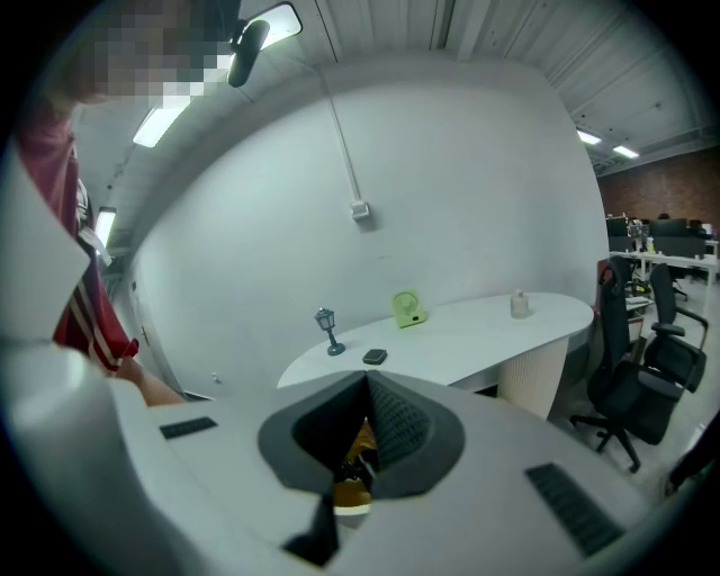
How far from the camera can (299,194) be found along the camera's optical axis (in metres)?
0.884

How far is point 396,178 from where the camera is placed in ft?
2.633

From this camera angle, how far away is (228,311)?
109.4cm

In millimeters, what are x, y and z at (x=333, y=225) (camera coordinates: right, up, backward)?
(-165, 330, -888)

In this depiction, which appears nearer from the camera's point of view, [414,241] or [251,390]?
[414,241]

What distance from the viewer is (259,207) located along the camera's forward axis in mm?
932

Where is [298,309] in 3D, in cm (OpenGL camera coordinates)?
(-40.0, -14.7, -99.6)

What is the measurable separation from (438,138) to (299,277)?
44.70 inches

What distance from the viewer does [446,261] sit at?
838 millimetres

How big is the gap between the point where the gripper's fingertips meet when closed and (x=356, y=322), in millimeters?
866

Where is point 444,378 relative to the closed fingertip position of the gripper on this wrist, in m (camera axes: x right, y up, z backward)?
(0.212, -0.181, -0.267)

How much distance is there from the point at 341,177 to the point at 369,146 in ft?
0.785

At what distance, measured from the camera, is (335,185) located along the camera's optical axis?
0.849 m

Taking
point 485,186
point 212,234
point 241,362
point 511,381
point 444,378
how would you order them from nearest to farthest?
1. point 444,378
2. point 511,381
3. point 485,186
4. point 212,234
5. point 241,362

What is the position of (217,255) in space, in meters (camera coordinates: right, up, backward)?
(-1.103, 0.227, -1.038)

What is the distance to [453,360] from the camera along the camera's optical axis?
43.2cm

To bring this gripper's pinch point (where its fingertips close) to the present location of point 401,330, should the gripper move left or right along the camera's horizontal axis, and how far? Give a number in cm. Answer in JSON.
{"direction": "right", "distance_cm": 17.2}

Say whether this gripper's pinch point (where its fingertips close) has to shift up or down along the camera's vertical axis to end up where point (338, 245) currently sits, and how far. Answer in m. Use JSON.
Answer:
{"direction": "up", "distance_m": 0.272}

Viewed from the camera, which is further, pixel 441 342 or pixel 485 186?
pixel 485 186

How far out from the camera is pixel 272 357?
1093 mm

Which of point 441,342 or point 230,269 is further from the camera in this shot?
point 230,269

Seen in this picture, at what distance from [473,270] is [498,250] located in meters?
0.198

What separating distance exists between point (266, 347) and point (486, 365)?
127.6 cm

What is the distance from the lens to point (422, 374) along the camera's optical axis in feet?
1.376

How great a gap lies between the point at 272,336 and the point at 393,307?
0.849m

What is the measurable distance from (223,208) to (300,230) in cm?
72.0

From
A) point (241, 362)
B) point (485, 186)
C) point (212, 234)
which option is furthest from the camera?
point (241, 362)
